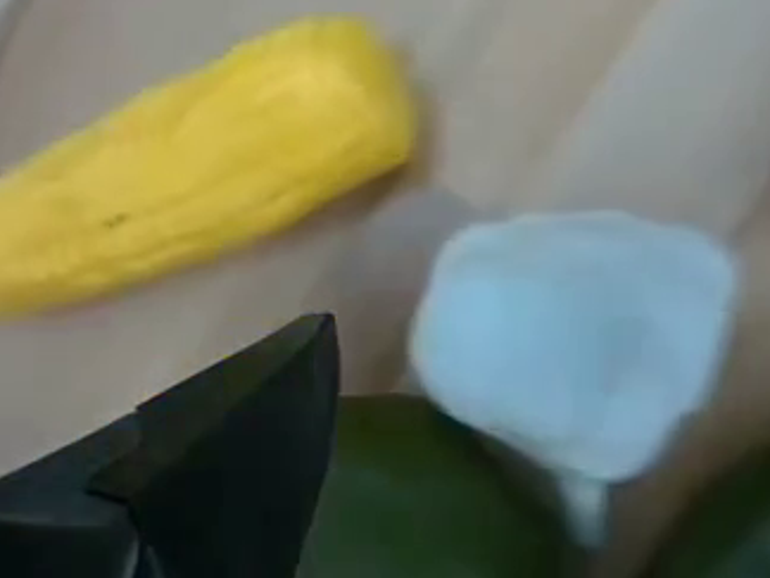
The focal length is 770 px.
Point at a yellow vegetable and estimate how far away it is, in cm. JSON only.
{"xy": [264, 132], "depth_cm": 14.5}
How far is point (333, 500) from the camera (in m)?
0.139
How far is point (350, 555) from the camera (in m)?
0.137
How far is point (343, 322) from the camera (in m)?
0.179
